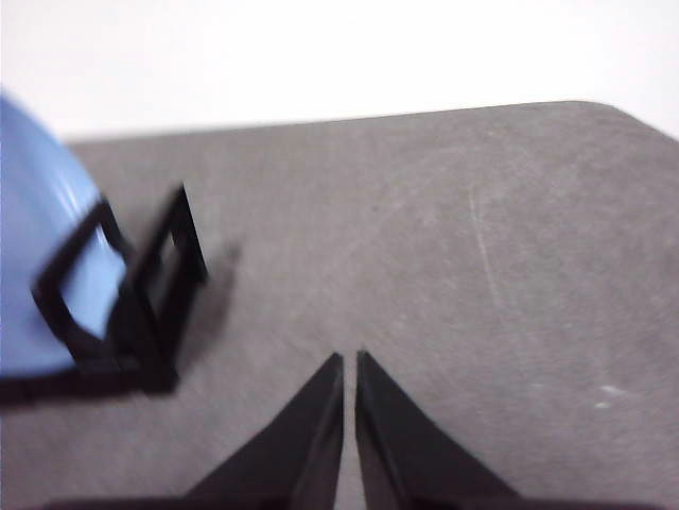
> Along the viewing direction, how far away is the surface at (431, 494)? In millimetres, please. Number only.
66
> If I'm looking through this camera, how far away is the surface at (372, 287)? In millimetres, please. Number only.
353
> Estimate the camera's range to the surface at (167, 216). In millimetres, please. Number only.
306
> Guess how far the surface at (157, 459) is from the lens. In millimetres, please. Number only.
244
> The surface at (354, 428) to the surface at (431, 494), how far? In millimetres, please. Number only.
193
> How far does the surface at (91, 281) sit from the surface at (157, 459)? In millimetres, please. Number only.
126
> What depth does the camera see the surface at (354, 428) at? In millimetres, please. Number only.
250
